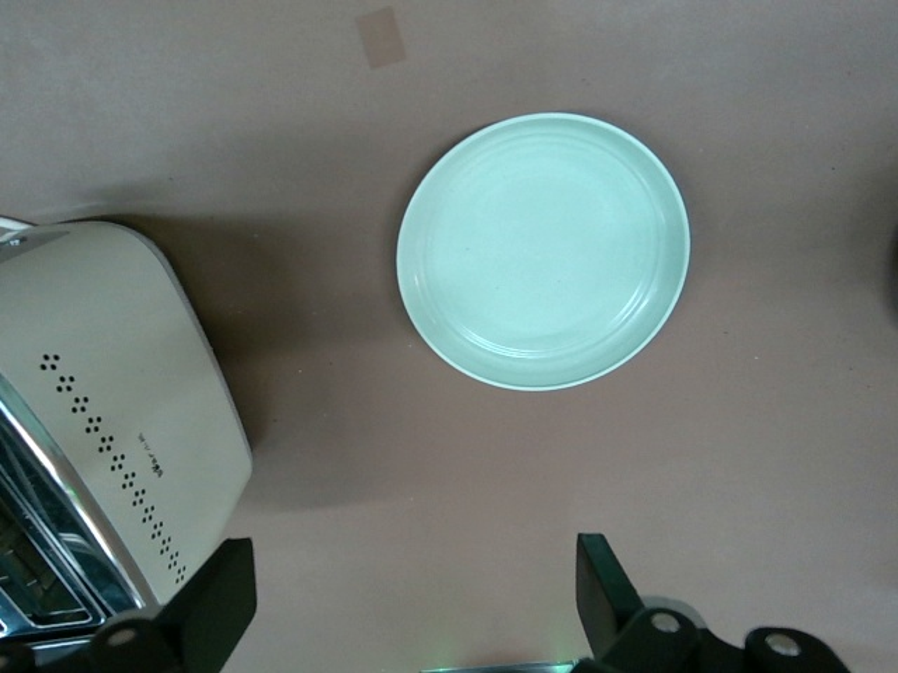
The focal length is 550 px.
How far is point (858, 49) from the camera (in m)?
0.33
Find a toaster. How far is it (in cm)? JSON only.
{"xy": [126, 452], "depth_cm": 30.7}
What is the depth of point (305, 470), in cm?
49.0
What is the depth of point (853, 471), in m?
0.48
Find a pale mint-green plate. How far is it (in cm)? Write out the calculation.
Pixel: (543, 251)
Edge pixels: (397, 251), (688, 251)
Apparent span = 688 - 397 = 291 px
Actual span: about 19.8 cm
Depth = focal length * actual span / apparent span = 550 * 19.8 / 291 = 37.4 cm
